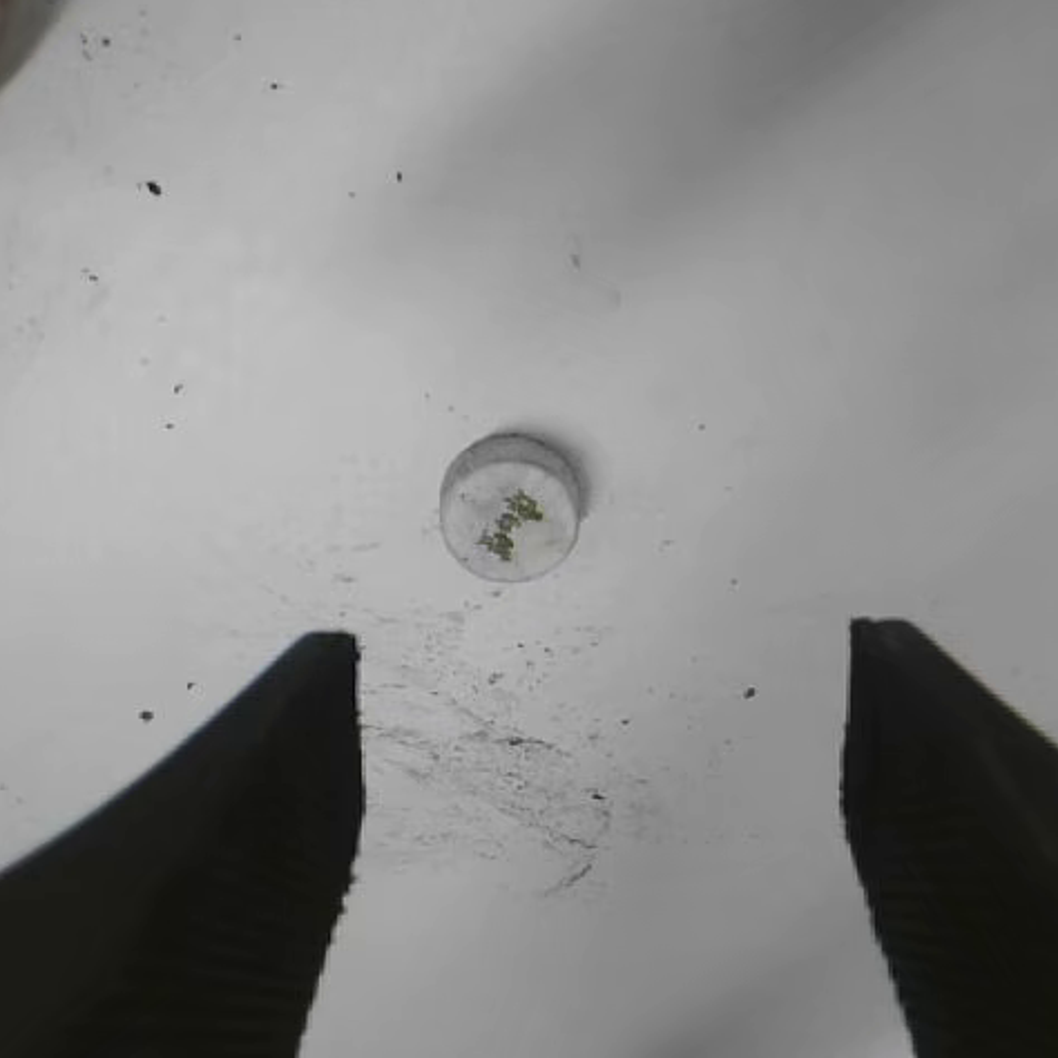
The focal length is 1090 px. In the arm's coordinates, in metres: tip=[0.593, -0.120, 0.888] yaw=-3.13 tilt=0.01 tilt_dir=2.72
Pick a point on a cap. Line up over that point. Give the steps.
Cap: at (510, 507)
Spot straight below the gripper: (593, 377)
Error right in the image: about -0.017 m
Error up in the image: about -0.024 m
Image right, in the arm's axes = (cos(yaw), sin(yaw)) = (cos(-3.13), sin(-3.13)) = (-1.000, -0.012)
Image up, in the arm's axes = (-sin(yaw), cos(yaw)) = (0.012, -1.000)
Move = error right * image right + error up * image up = -0.017 * (-1.000, -0.012) + (-0.024) * (0.012, -1.000) = (0.017, 0.024) m
Goal = tip + move = (0.593, -0.120) + (0.017, 0.024) = (0.610, -0.096) m
Distance to move = sqrt(0.017^2 + 0.024^2) = 0.029 m
Lined up already (within 0.02 m)? 0.029 >= 0.02, so no
